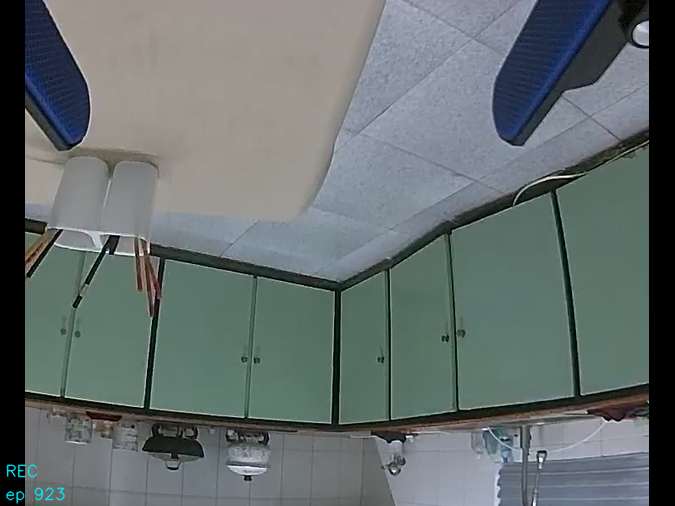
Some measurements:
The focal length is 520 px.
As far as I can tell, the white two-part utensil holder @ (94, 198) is 2 ft from the camera.
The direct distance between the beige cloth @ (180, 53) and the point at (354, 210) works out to 5 ft.
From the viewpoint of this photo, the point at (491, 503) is 7 ft away.
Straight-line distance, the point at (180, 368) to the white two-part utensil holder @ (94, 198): 5 ft.
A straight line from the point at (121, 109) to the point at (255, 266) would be 6 ft long.
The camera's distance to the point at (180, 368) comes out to 7 ft.
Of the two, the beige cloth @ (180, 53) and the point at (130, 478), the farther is the point at (130, 478).
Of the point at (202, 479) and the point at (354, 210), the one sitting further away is the point at (202, 479).
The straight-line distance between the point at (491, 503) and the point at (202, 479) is 5 ft.
